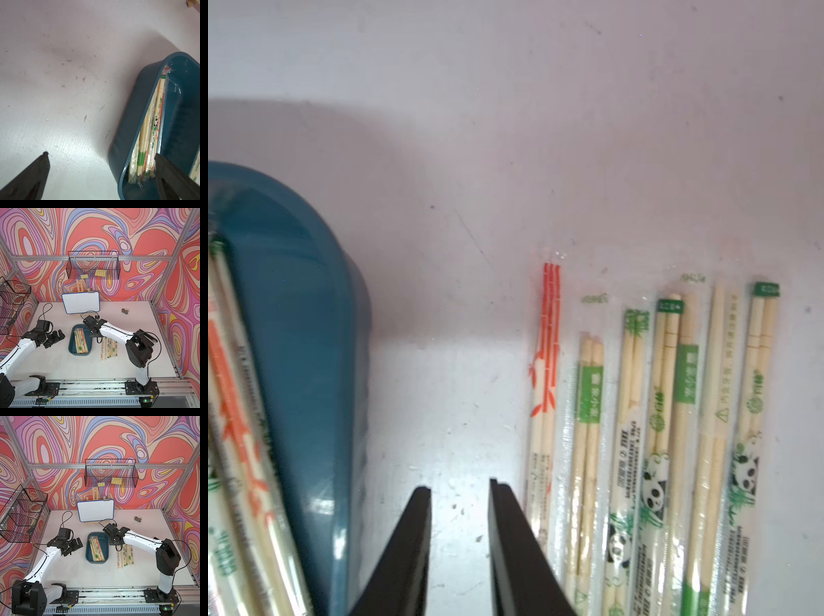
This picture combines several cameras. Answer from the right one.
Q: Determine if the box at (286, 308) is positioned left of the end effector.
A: Yes.
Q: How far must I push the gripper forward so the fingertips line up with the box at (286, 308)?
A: 87 millimeters.
